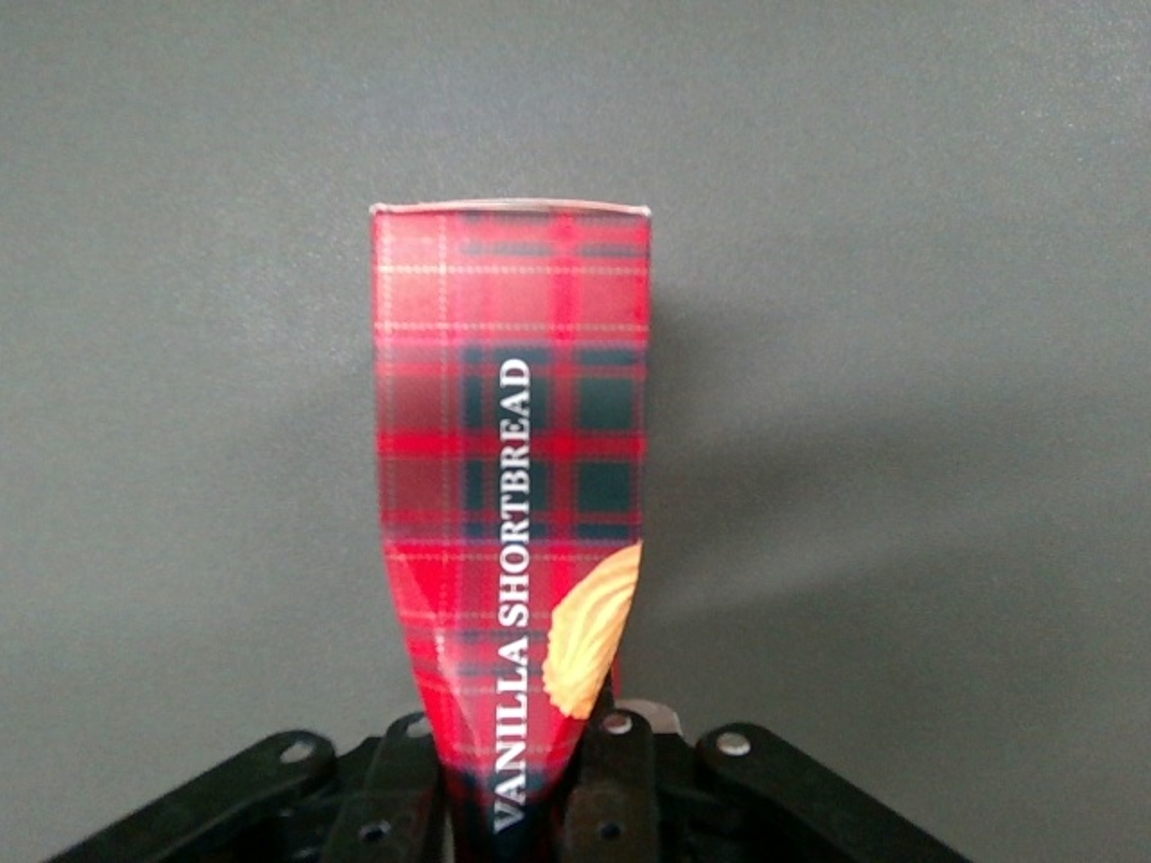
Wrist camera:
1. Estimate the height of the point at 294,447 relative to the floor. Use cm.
0.0 centimetres
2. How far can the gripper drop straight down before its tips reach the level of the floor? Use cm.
4.5 centimetres
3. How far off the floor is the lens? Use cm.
20.2 centimetres
